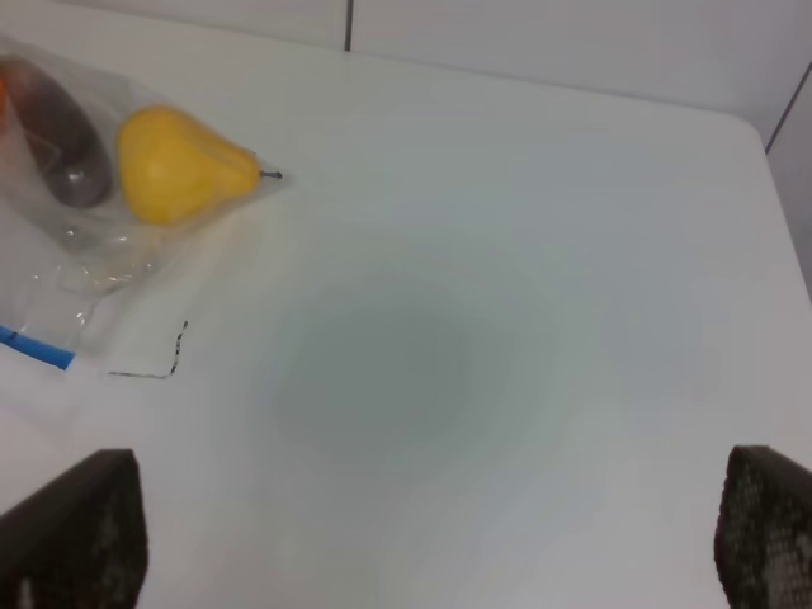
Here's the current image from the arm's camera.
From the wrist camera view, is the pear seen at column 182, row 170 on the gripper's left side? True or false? True.
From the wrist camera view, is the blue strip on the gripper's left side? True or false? True.
